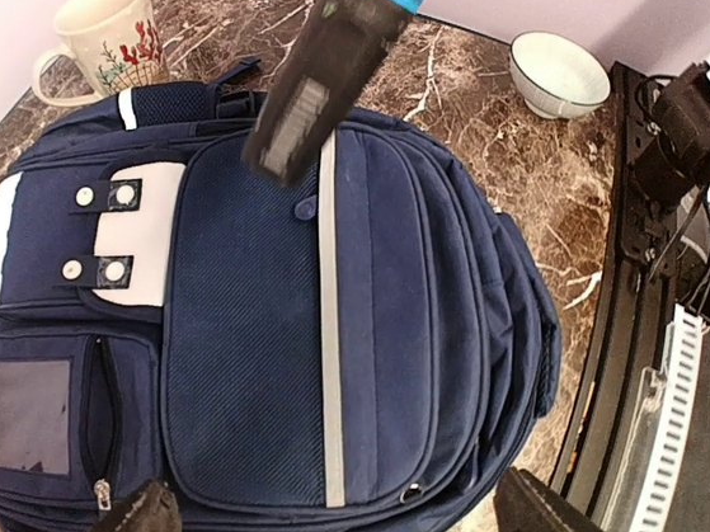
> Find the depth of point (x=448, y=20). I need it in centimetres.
Roughly 54.0 cm
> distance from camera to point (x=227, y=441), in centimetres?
Roughly 22.1 cm
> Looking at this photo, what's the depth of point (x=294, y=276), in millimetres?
Roughly 247 mm
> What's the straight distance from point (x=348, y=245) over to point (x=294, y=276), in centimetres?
Roughly 3.6 cm
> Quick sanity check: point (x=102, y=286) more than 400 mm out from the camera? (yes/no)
No
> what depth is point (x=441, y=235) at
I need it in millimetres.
Roughly 253 mm
